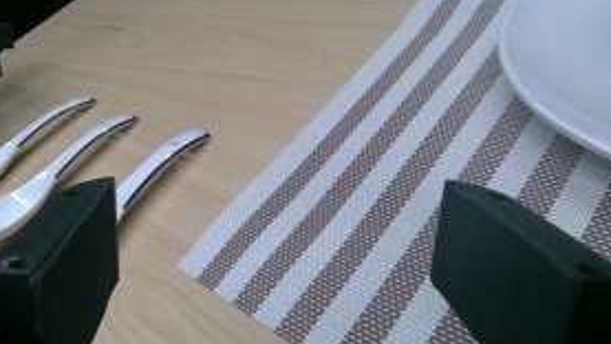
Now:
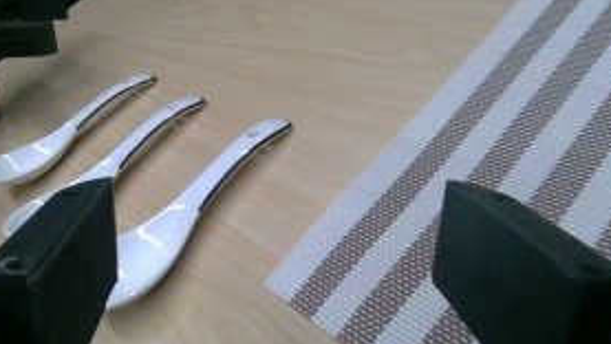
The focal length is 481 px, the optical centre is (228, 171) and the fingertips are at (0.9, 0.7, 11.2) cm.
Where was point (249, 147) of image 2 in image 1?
[171, 153]
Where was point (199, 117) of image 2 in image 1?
[131, 132]
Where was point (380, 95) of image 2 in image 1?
[283, 108]
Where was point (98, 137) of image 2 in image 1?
[38, 154]
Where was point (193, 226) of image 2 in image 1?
[117, 221]
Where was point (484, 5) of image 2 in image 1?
[372, 32]
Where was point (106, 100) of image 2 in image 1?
[47, 120]
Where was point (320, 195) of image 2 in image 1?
[229, 190]
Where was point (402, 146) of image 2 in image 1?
[297, 147]
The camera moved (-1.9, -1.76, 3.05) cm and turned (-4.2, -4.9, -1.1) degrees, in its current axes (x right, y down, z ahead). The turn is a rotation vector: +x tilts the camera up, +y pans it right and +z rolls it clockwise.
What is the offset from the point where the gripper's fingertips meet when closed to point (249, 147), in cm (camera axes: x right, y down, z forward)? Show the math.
Same point in image 1: (171, 153)
Lens distortion: small
Corrected for the turn = (171, 153) rotated by (4.2, 4.9, 1.1) degrees = (213, 117)
Disparity in x = 213 − 249 = -36 px
Pixels from centre = 213 − 228 = -15 px
Depth = (focal length × move right − pixels from centre × move ahead) / disparity = (481 × (-1.9) − (-15) × 3.05) / (-36) = (-913.9 − (-45.75)) / (-36) = -868.15 / (-36) = 24.1 cm
Right of the camera = (x − centre x) × depth / focal length = (249 − 228) × 24.1 / 481 = 1.1 cm
Down from the camera = (y − centre y) × depth / focal length = (147 − 171) × 24.1 / 481 = -1.2 cm
From the fingertips = (right, down, depth) − fingertips = (1.1, -1.2, 24.1) − (0.9, 0.7, 11.2) = (0.2, -1.9, 12.9) cm
Between the fingers? no
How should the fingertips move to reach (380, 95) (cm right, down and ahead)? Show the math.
Same point in image 1: (283, 108)
Lens distortion: small
Corrected for the turn = (283, 108) rotated by (4.2, 4.9, 1.1) degrees = (328, 72)
Disparity in x = 328 − 380 = -52 px
Pixels from centre = 328 − 228 = 100 px
Depth = (focal length × move right − pixels from centre × move ahead) / disparity = (481 × (-1.9) − 100 × 3.05) / (-52) = (-913.9 − 305) / (-52) = -1218.9 / (-52) = 23.4 cm
Right of the camera = (x − centre x) × depth / focal length = (380 − 228) × 23.4 / 481 = 7.4 cm
Down from the camera = (y − centre y) × depth / focal length = (95 − 171) × 23.4 / 481 = -3.7 cm
From the fingertips = (right, down, depth) − fingertips = (7.4, -3.7, 23.4) − (0.9, 0.7, 11.2) = (6.5, -4.4, 12.2) cm
Between the fingers? no
